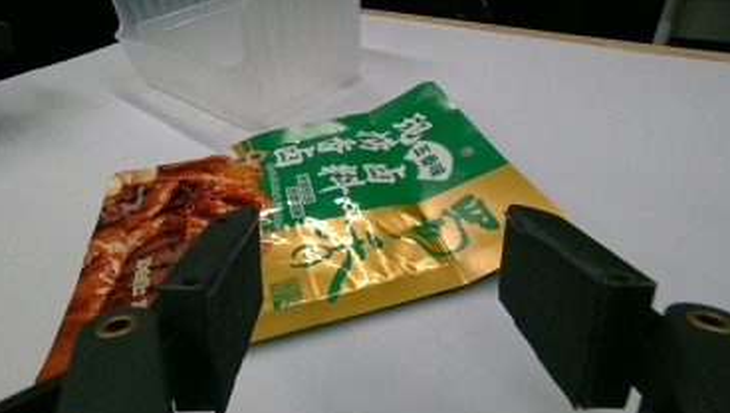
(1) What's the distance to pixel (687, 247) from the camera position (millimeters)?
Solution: That's 198 mm.
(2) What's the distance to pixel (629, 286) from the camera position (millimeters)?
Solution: That's 67 mm.
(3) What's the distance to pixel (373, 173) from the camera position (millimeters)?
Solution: That's 245 mm.
